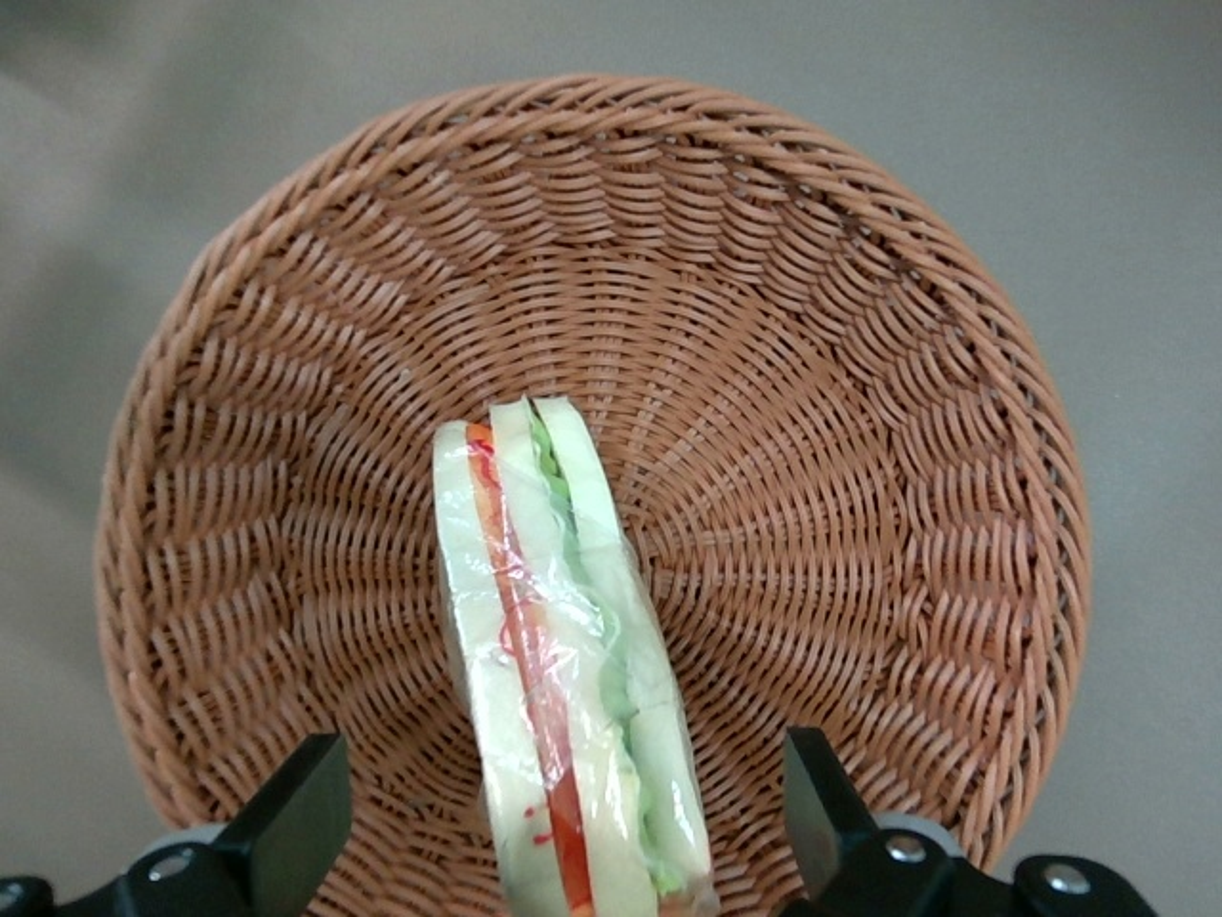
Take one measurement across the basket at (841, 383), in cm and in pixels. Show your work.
Actual size ≈ 28.5 cm
Edge pixels: (104, 496), (1083, 496)
Size in pixels = 1083 - 104 = 979 px
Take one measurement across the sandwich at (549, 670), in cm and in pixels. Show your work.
Actual size ≈ 5.0 cm
Edge pixels: (467, 688), (663, 646)
Size in pixels = √((663 - 467)² + (688 - 646)²) = 200 px
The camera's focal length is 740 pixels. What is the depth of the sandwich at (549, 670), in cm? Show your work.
Depth = focal length · actual size / size in pixels = 740 · 5.0 / 200 = 18.5 cm
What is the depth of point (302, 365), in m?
0.246
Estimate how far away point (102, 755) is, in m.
0.276
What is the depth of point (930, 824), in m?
0.150
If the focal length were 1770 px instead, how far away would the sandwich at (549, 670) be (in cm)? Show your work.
Depth = focal length · actual size / size in pixels = 1770 · 5.0 / 200 = 44.2 cm
